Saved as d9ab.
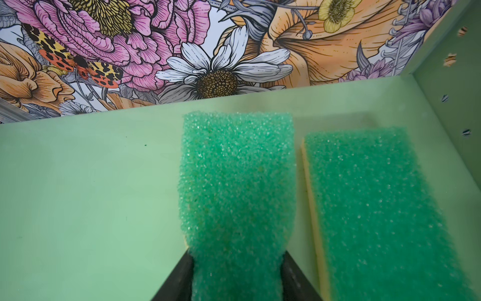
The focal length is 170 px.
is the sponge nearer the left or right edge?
Right.
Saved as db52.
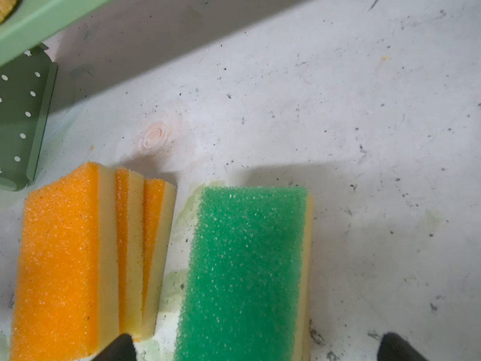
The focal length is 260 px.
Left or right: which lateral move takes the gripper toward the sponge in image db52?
Left.
